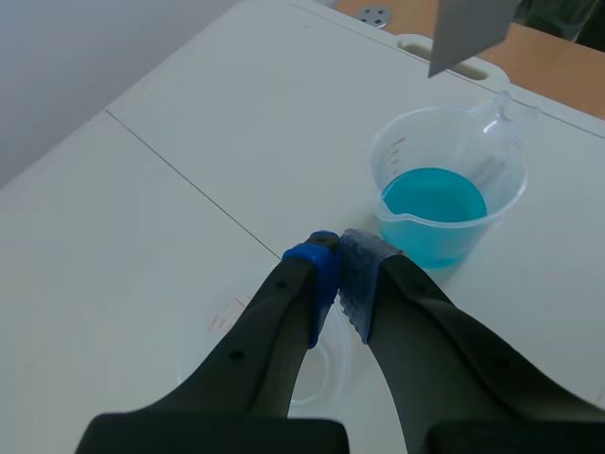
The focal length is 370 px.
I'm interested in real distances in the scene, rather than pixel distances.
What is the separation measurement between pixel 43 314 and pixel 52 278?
0.034m

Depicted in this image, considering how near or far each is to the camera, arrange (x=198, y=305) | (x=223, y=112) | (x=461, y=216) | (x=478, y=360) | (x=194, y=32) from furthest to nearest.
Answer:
(x=194, y=32) > (x=223, y=112) > (x=198, y=305) > (x=461, y=216) > (x=478, y=360)

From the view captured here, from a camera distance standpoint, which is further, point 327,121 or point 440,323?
point 327,121

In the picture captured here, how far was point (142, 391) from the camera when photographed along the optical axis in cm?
27.7

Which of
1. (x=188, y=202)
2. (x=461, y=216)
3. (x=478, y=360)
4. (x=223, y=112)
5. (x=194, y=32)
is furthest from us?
(x=194, y=32)

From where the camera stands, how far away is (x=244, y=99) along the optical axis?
40.1 cm

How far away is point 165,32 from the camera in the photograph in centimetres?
57.9

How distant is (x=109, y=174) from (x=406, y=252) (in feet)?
1.021

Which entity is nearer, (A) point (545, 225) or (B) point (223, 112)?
(A) point (545, 225)

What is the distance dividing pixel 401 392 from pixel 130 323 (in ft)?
0.891

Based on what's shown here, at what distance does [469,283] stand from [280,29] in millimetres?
366

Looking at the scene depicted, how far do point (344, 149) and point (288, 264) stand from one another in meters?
0.261

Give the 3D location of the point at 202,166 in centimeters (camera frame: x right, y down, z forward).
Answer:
(-10.2, -6.7, 36.8)

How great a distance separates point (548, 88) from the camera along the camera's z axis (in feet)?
2.015

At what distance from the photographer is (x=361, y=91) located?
1.240 feet

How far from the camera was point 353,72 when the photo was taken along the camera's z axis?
392 millimetres

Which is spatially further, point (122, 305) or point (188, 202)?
point (188, 202)

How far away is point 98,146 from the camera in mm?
408

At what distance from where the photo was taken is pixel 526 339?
0.809 ft

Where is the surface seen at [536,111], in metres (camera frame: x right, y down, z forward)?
(0.203, -0.109, 0.324)

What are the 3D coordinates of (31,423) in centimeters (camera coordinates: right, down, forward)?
(-20.8, 14.3, 27.9)

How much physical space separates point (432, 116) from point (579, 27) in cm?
125.6

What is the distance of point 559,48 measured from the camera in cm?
64.8
